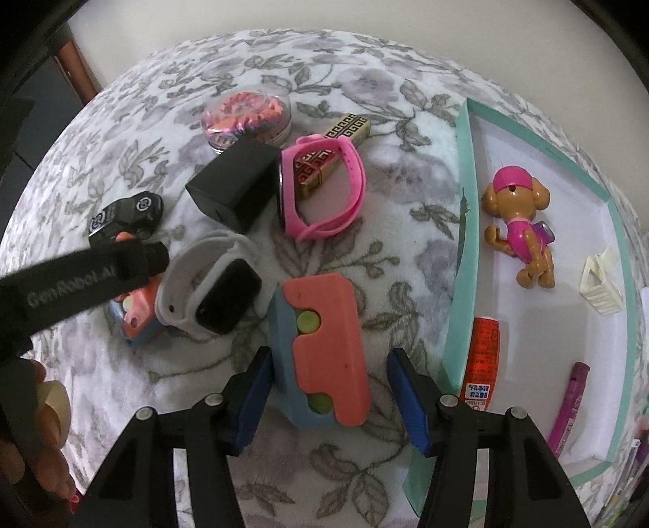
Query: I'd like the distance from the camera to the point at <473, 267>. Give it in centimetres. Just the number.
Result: 10.4
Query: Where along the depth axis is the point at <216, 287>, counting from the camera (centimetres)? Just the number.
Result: 9.9
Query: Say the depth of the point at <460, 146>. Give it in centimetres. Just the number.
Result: 15.1
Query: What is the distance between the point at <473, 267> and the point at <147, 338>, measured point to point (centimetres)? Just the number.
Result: 17.6
